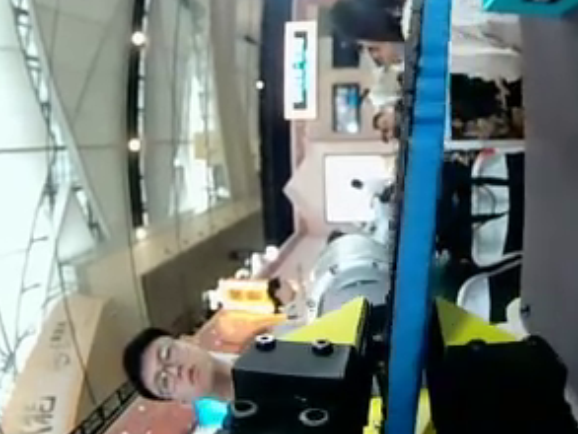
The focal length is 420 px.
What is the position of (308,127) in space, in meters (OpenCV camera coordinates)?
(0.278, -1.318, 6.050)

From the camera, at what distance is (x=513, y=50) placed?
1.025m

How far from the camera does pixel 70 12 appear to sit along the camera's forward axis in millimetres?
4294

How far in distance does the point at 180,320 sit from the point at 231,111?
10.900ft

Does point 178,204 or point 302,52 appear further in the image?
point 178,204

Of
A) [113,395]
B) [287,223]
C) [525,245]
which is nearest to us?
[525,245]

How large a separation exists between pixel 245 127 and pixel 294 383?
258.63 inches

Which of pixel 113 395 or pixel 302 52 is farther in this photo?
pixel 302 52

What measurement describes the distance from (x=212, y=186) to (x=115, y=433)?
4270 mm

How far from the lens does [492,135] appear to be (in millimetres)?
2455

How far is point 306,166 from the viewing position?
620.2 cm

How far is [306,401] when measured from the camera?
7.9 centimetres

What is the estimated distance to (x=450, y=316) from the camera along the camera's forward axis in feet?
0.309

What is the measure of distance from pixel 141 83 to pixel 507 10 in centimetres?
588.9

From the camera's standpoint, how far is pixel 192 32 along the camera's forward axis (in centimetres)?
567.2

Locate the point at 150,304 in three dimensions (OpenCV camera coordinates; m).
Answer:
(-2.075, 1.317, 5.835)

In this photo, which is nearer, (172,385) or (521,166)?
(172,385)

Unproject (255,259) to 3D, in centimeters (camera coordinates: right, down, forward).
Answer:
(-57.6, 71.2, 697.0)

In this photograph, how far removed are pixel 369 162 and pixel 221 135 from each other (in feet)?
7.743

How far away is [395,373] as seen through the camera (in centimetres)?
8.2

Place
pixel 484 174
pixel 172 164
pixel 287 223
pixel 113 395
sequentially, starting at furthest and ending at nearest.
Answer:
pixel 287 223 → pixel 172 164 → pixel 113 395 → pixel 484 174

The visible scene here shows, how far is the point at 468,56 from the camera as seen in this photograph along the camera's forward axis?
106.8cm

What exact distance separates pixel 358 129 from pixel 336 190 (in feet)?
3.087
